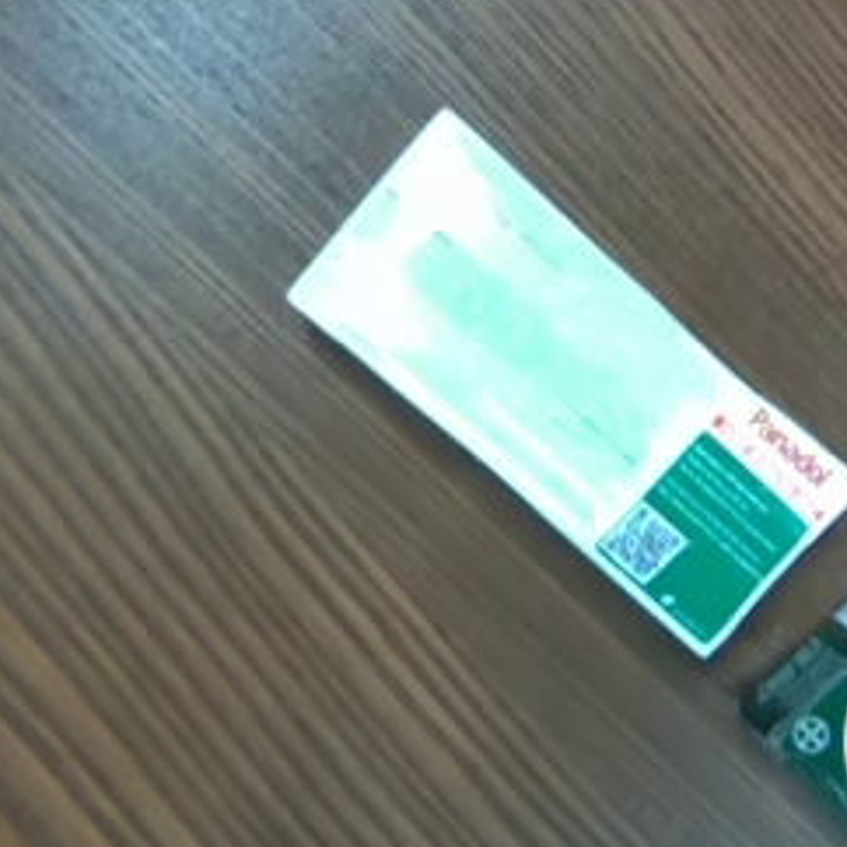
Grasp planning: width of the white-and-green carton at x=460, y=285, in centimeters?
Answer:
I'd estimate 4.8 centimeters.
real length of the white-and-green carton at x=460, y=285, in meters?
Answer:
It measures roughly 0.118 meters.
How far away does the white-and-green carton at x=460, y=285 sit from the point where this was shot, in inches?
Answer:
Depth: 9.2 inches.
